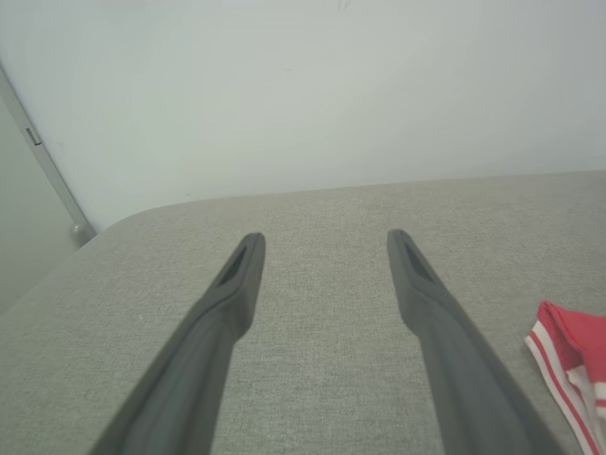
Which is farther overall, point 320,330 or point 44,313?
point 44,313

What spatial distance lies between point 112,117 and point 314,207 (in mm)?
511

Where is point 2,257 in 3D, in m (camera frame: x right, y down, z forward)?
(-0.581, 0.058, 0.646)

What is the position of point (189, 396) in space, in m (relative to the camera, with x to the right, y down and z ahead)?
(-0.022, 0.033, 0.064)

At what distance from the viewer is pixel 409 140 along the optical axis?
591 mm

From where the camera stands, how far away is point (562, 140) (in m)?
0.54

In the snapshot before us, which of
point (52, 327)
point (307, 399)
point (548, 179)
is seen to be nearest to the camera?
point (307, 399)

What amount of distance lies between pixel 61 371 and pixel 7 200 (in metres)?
0.58

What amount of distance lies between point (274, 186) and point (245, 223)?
297 millimetres

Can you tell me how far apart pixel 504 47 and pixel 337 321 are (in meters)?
0.55

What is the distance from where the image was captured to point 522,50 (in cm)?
47.7

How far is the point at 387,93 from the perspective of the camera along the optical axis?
0.55m

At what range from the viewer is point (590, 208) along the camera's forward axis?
0.995ft

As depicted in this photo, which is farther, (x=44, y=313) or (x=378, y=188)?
(x=378, y=188)

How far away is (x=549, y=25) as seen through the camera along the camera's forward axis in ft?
1.48

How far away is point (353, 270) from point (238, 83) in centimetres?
46.1

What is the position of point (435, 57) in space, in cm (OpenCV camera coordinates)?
(23.2, -30.0, 50.5)

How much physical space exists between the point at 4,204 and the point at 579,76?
1.12m

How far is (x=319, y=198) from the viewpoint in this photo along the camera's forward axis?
446 millimetres

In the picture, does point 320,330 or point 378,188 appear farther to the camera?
point 378,188

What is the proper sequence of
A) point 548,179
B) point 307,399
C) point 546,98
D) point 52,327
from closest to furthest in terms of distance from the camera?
point 307,399, point 52,327, point 548,179, point 546,98

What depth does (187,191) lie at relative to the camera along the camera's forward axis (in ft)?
2.42

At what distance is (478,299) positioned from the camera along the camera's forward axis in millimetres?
232
